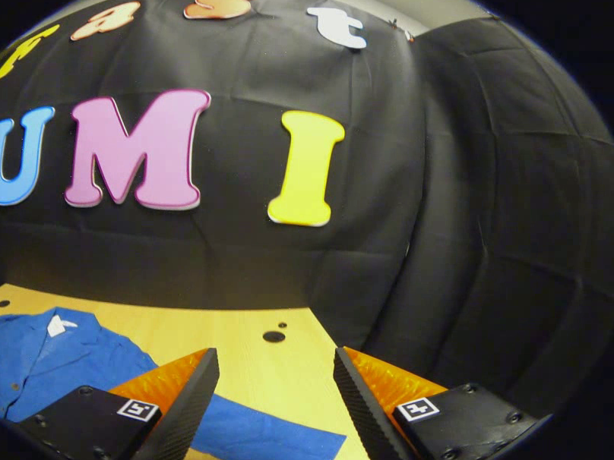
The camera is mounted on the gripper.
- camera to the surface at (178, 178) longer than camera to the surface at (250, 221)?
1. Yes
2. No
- 2. No
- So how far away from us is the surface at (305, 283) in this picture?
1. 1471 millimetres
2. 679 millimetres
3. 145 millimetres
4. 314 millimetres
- 2. 679 millimetres
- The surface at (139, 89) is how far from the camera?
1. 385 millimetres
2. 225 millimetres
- 1. 385 millimetres
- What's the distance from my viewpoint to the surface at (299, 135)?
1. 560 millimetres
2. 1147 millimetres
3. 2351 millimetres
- 1. 560 millimetres
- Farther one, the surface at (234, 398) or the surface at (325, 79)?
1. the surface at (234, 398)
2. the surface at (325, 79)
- 2. the surface at (325, 79)
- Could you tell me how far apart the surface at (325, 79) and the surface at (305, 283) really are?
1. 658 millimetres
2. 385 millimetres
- 1. 658 millimetres
